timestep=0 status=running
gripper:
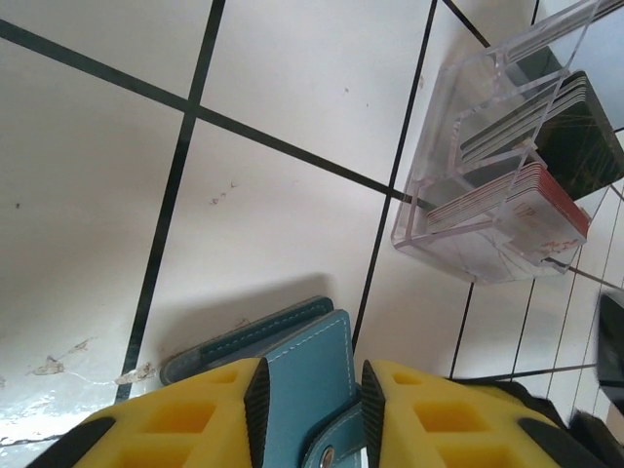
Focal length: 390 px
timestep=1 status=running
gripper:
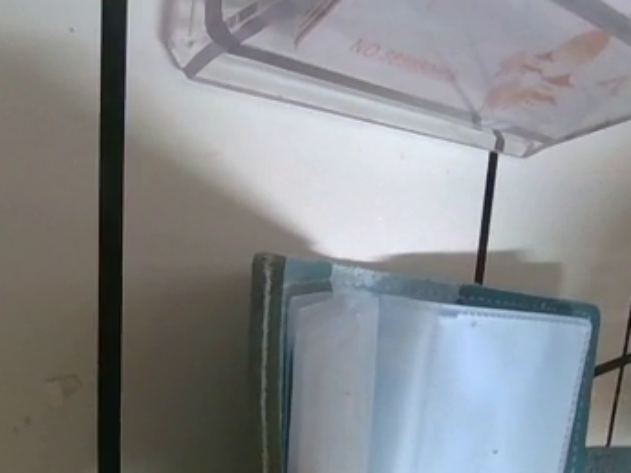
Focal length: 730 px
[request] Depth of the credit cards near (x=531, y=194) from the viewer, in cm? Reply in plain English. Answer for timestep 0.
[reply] Approximately 16.2 cm.
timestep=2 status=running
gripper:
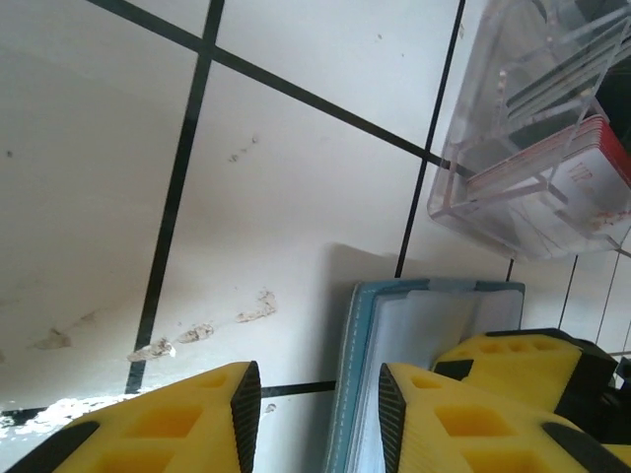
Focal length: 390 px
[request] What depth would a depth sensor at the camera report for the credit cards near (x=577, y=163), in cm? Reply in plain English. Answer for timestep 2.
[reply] The depth is 14.9 cm.
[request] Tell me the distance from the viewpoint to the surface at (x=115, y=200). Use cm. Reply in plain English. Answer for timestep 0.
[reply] 10.9 cm from the camera.
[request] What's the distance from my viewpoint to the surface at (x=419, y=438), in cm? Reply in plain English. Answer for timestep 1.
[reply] It's 14.3 cm away.
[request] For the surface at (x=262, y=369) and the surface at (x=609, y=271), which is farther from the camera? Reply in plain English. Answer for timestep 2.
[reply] My answer is the surface at (x=609, y=271).
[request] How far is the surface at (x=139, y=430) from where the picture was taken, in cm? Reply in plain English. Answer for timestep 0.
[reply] Maybe 6.0 cm.
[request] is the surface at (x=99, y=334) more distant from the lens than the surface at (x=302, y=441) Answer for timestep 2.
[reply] No
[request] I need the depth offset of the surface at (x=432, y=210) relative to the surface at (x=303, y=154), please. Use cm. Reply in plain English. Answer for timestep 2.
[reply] Something like 4.4 cm.
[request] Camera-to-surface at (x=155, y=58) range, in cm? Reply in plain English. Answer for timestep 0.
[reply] Estimated at 11.0 cm.
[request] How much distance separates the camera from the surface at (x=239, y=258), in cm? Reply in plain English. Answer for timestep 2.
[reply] Looks like 12.1 cm.
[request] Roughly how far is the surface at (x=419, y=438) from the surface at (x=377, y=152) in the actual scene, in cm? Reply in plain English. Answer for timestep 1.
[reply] I get 5.7 cm.
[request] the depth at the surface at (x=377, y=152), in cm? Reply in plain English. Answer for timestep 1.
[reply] About 14.3 cm.
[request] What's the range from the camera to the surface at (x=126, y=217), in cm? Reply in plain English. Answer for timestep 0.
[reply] Somewhere near 11.2 cm.
